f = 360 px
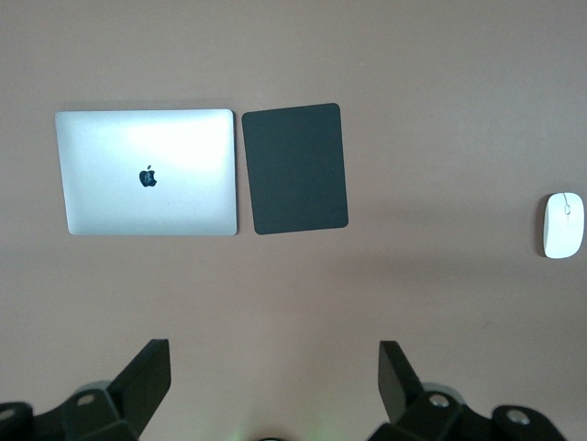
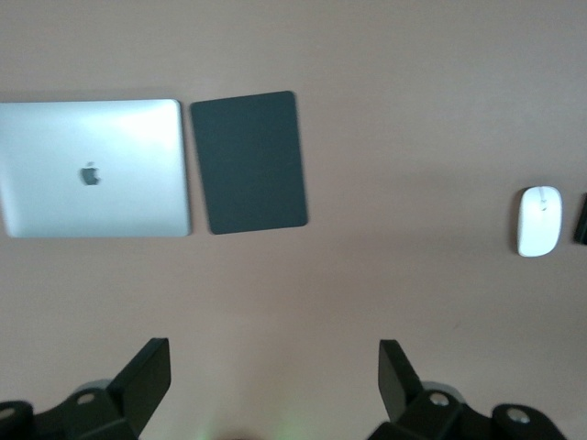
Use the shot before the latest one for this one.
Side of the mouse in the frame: right.
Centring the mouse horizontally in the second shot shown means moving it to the left.
